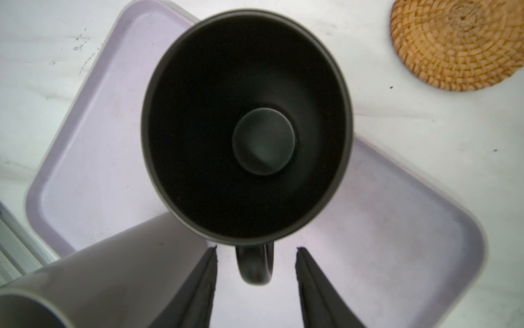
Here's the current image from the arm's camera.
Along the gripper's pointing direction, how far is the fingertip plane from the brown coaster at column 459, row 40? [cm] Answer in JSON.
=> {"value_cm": 11.2}
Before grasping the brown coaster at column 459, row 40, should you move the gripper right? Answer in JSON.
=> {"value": true}
